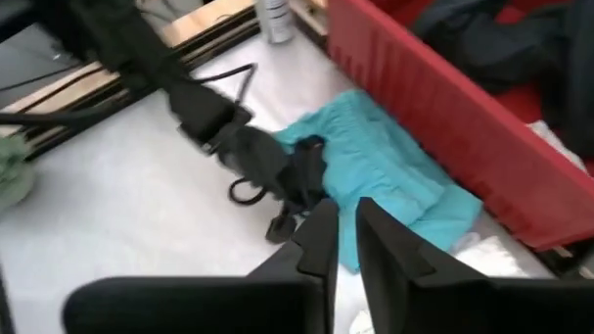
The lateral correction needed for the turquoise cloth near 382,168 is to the right.
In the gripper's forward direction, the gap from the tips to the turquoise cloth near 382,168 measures 381 mm.
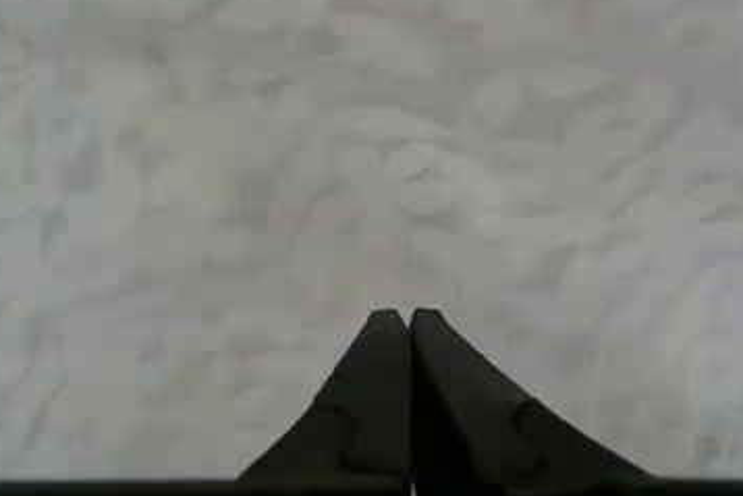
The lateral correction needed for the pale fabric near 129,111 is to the left.
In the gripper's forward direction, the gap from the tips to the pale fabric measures 102 mm.
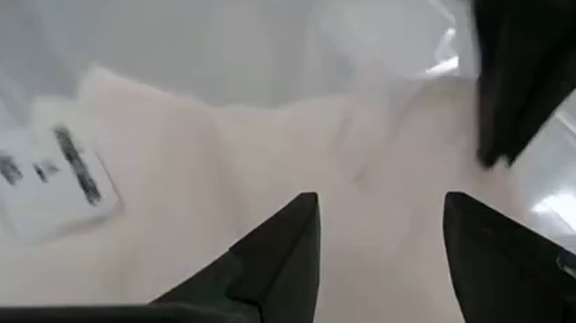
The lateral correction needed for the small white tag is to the left.
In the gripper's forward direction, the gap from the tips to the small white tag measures 92 mm.
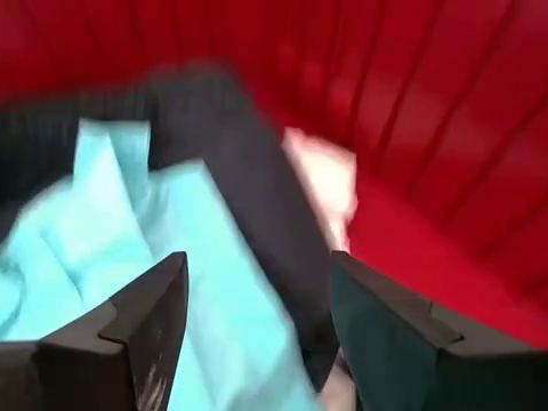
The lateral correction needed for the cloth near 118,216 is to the left.
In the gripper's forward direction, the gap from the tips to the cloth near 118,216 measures 83 mm.
